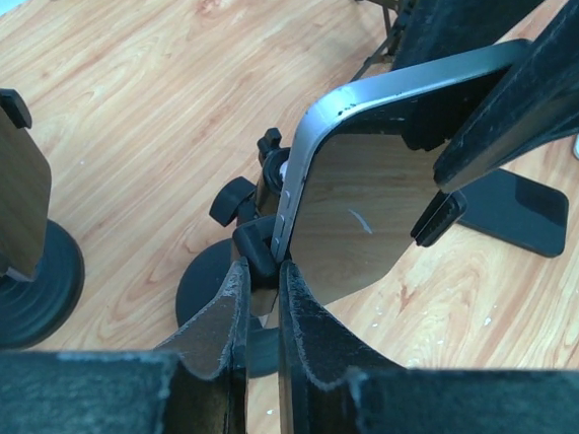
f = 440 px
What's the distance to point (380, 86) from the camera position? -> 93 mm
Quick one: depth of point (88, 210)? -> 372 mm
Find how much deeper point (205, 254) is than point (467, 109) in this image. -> 244 mm
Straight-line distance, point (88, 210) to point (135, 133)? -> 87 mm
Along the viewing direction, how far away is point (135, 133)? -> 410 mm
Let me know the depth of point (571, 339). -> 372 mm
